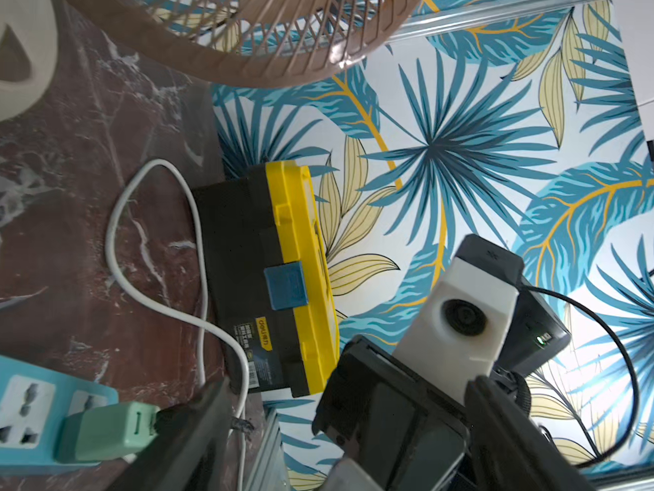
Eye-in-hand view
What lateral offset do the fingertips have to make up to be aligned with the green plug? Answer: Left: 0.158 meters
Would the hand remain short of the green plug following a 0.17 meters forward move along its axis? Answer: No
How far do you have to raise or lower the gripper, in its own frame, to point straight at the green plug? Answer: Down: 0.139 meters
